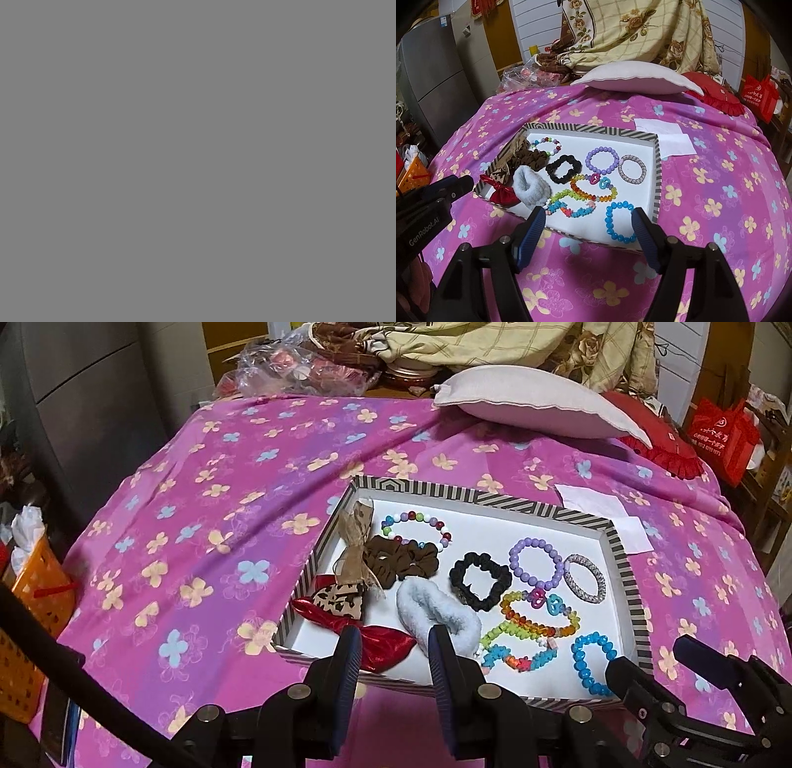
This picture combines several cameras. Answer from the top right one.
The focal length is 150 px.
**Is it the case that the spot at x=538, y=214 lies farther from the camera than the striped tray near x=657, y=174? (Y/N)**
N

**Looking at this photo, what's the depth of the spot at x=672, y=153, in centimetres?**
28.6

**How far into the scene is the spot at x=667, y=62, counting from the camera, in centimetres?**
61.3

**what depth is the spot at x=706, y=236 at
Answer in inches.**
6.8

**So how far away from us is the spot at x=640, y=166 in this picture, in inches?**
11.0

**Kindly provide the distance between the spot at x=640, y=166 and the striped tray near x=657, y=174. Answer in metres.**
0.049

